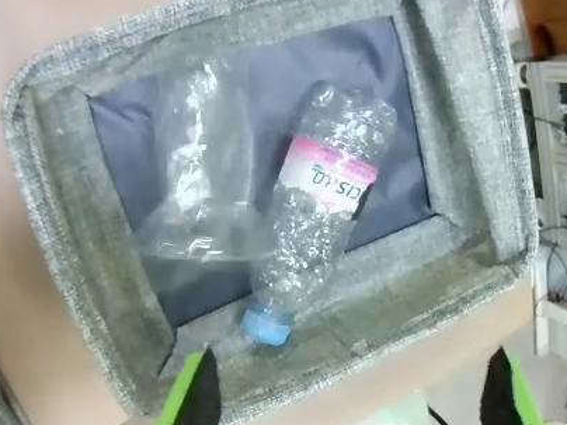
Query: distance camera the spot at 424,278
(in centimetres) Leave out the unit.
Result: 36.2
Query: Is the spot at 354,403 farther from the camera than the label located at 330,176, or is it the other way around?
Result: spot at 354,403
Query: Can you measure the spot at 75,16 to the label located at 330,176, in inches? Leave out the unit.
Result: 7.2
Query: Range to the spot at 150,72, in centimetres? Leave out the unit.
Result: 28.8
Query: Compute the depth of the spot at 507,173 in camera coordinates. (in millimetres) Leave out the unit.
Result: 320
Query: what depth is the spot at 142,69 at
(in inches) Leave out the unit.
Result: 11.2
